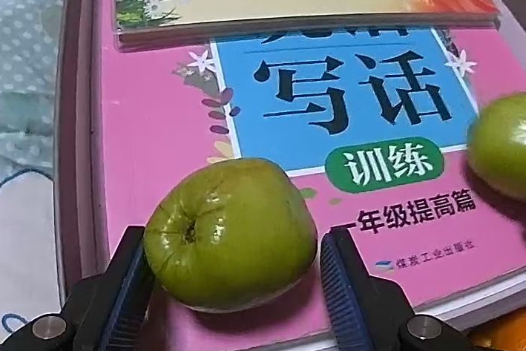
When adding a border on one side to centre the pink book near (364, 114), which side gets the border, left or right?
right
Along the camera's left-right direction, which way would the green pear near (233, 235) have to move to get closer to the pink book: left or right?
right
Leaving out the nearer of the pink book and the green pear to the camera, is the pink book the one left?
yes
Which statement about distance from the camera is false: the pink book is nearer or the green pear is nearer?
the pink book is nearer
